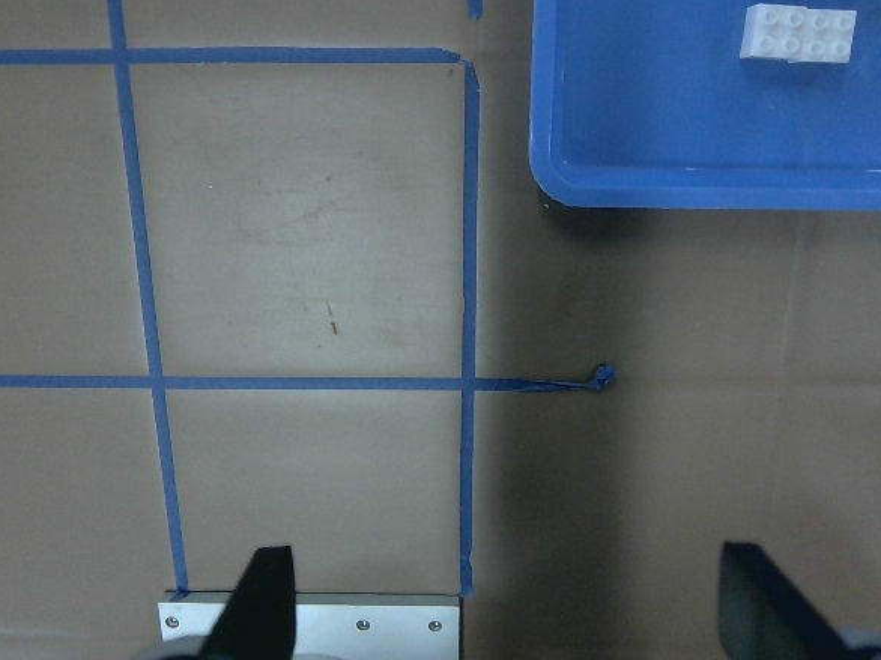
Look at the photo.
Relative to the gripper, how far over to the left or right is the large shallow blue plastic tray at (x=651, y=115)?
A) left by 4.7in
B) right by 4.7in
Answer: B
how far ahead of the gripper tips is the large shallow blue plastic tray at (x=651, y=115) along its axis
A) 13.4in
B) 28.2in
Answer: A
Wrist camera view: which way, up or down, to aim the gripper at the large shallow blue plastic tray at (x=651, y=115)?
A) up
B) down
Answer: A
